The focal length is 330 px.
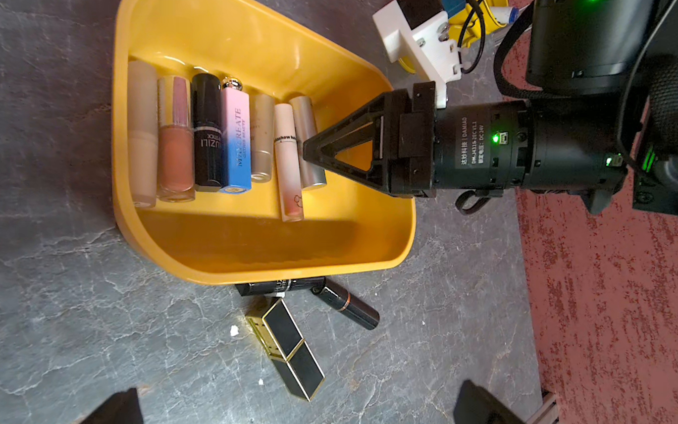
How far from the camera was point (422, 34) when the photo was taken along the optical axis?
25.9 centimetres

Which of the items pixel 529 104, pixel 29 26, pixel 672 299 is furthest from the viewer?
pixel 672 299

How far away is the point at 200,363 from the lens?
21.4 centimetres

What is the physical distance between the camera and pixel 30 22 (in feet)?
0.56

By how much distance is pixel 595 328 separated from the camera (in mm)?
691

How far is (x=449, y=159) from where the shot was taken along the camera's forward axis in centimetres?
23.6

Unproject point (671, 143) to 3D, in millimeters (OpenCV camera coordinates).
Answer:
(167, -32, 193)

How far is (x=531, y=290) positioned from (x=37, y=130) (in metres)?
0.85

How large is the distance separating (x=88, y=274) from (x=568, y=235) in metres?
0.81

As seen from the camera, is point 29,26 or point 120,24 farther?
point 29,26

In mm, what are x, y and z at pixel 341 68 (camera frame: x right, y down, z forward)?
(0, -112, 283)

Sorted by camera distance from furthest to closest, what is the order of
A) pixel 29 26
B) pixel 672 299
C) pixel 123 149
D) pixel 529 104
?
pixel 672 299
pixel 529 104
pixel 29 26
pixel 123 149

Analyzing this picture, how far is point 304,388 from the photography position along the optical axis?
248 millimetres

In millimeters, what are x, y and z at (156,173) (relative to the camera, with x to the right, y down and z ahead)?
(-113, -22, 193)

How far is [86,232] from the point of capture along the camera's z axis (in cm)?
17.7

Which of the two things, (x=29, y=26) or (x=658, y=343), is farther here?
(x=658, y=343)

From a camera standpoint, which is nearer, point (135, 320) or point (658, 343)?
point (135, 320)

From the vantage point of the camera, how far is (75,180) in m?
0.18

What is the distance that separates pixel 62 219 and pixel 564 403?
877mm

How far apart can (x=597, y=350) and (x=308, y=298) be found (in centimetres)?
66.4

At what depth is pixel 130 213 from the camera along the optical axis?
5.41 inches

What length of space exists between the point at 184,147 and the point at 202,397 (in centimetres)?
15.5
